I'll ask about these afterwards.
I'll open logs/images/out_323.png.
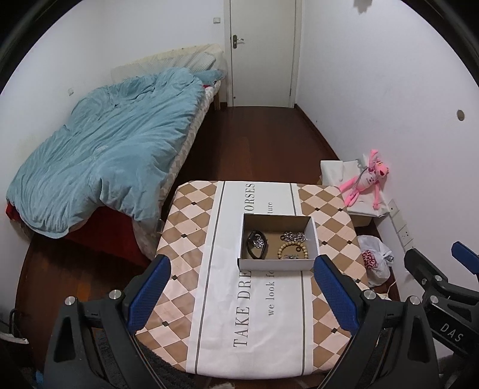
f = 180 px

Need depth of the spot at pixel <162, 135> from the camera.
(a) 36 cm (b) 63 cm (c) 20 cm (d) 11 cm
(b)
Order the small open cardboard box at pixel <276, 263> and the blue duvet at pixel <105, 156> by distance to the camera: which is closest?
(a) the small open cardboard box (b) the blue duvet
(a)
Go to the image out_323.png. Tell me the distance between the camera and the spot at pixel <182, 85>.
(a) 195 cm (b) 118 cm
(b)
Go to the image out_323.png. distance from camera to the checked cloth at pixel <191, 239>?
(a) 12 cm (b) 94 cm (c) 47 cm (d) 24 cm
(c)
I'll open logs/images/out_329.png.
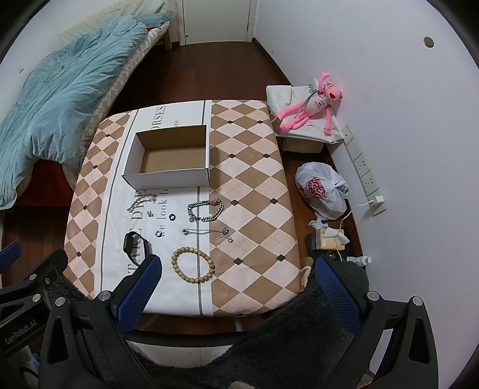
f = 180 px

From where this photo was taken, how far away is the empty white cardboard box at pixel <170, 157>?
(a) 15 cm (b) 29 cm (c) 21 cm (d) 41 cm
(d)
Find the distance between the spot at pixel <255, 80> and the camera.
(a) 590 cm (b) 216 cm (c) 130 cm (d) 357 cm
(c)
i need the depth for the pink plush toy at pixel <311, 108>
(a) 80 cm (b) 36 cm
(a)
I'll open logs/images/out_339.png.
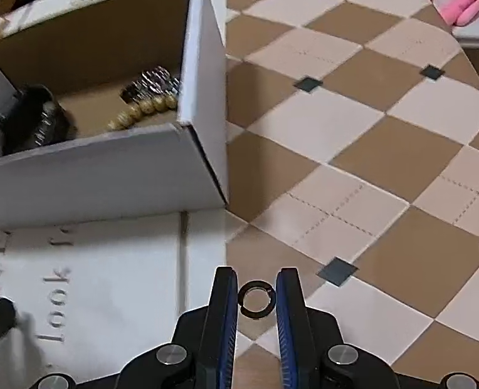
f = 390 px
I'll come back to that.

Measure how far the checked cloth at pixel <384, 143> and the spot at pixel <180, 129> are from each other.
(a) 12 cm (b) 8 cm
(a)
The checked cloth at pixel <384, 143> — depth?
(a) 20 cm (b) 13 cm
(a)
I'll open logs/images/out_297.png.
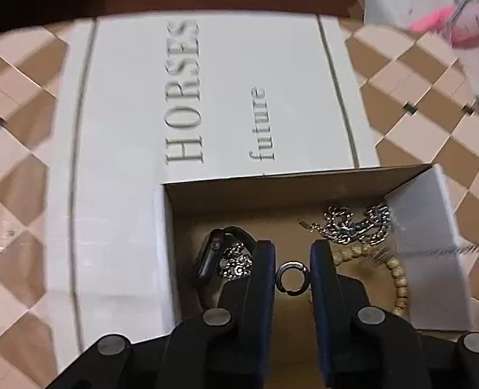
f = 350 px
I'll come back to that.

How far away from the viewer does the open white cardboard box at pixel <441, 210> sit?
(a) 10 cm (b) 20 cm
(b)
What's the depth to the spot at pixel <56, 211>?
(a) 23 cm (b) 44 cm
(a)
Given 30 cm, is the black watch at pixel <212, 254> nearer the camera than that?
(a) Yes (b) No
(a)
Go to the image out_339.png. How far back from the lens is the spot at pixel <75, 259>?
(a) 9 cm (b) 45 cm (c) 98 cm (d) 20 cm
(d)
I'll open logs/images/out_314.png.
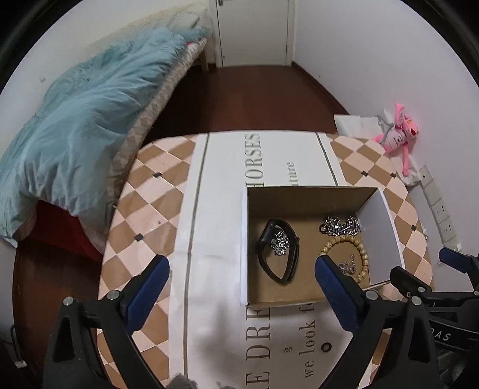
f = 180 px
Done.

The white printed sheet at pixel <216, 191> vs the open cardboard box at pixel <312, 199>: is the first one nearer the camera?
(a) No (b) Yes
(a)
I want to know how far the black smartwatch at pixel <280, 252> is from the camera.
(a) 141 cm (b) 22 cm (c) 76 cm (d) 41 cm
(b)
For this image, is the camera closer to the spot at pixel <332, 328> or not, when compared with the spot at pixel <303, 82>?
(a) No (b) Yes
(b)
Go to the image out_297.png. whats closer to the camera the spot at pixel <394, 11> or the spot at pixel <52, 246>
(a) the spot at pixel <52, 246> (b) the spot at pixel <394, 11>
(a)
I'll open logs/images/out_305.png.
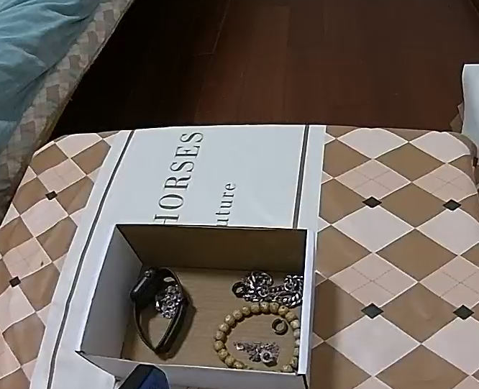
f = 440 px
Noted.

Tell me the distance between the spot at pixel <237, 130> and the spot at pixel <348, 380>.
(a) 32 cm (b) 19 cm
(a)
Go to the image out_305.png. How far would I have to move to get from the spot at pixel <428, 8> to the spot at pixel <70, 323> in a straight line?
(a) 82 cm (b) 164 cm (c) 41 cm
(b)
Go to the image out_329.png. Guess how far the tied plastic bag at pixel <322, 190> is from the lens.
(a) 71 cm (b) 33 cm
(a)
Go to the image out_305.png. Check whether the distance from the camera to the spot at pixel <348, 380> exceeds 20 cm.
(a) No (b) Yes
(b)
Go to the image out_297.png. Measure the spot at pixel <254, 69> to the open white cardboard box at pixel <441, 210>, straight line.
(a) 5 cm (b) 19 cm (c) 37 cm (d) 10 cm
(b)
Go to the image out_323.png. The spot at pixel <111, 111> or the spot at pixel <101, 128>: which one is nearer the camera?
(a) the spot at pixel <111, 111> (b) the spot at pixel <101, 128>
(b)
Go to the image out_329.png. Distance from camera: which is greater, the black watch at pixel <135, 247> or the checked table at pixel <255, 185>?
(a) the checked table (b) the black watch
(a)
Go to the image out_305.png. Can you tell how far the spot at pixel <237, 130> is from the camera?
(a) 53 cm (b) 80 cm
(a)
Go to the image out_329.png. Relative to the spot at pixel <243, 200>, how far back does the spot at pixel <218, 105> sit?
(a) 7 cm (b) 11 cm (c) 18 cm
(b)
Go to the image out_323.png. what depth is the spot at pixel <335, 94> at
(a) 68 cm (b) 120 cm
(b)
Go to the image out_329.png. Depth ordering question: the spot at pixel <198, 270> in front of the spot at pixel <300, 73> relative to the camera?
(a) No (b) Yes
(b)
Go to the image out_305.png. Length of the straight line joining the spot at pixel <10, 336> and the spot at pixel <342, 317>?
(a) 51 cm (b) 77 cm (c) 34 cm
(c)
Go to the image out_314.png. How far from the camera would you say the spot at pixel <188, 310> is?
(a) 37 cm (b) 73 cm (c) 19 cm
(c)
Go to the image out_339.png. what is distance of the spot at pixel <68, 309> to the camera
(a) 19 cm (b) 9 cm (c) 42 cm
(a)
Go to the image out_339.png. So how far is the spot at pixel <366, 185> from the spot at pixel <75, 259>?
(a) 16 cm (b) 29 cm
(a)
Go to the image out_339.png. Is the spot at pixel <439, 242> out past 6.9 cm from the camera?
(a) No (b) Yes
(b)
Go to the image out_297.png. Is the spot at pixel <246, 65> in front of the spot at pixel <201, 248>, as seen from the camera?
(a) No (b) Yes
(a)
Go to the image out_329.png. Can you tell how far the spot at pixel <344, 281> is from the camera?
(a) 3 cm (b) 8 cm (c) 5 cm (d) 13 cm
(b)
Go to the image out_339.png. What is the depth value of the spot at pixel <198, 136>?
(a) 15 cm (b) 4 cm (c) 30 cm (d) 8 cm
(a)
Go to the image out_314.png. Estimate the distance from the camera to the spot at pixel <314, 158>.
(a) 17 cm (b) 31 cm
(b)
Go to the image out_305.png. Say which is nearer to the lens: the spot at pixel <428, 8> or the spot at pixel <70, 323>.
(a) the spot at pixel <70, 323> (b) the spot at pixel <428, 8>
(a)
